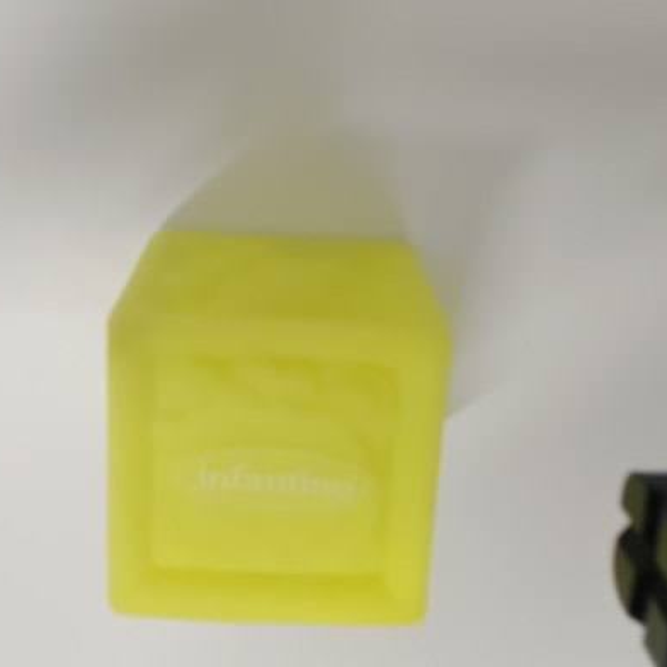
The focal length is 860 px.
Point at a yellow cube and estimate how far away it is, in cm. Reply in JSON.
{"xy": [281, 361], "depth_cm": 13.7}
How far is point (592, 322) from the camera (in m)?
0.189
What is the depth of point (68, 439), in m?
0.200
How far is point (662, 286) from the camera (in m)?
0.187
